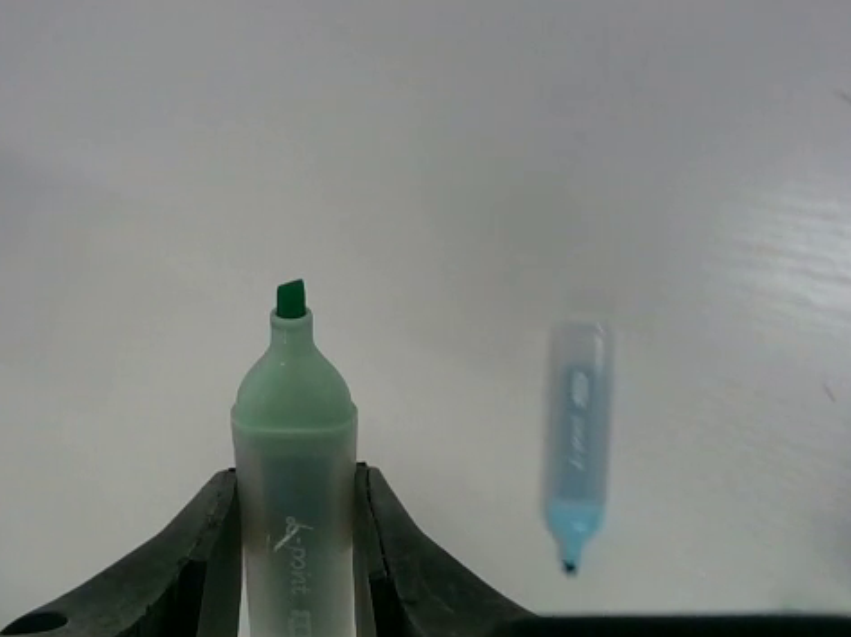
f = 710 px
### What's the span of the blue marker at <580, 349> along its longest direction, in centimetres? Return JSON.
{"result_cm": 10.3}

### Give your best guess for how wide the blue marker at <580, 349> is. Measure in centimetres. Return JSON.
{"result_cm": 2.3}

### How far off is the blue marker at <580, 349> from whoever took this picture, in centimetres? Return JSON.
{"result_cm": 29.3}

